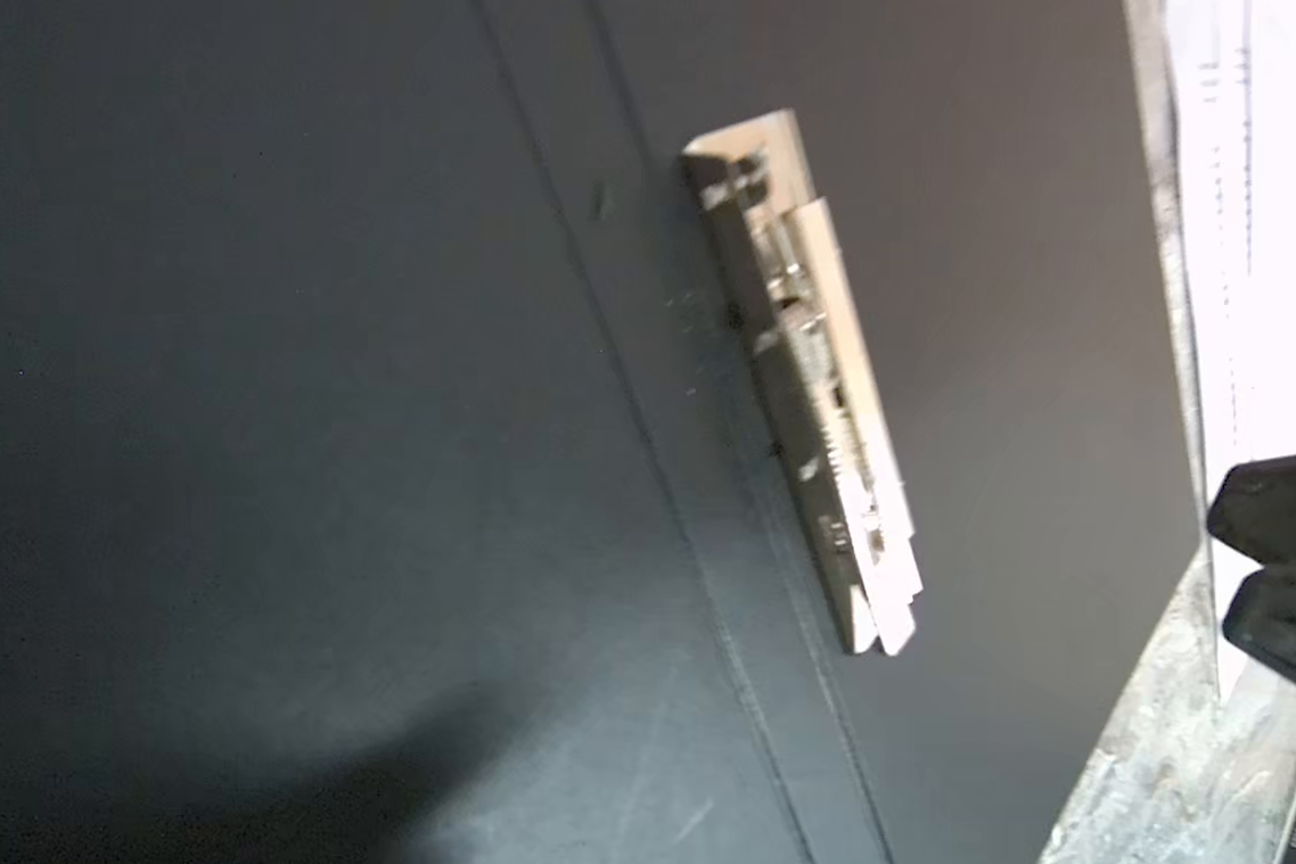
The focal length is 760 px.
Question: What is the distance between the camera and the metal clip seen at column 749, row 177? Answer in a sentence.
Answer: Relative to the camera, the metal clip seen at column 749, row 177 sits at a depth of 13.2 centimetres.

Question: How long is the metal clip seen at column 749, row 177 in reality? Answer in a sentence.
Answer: Physically, the metal clip seen at column 749, row 177 is about 10.6 centimetres in length.

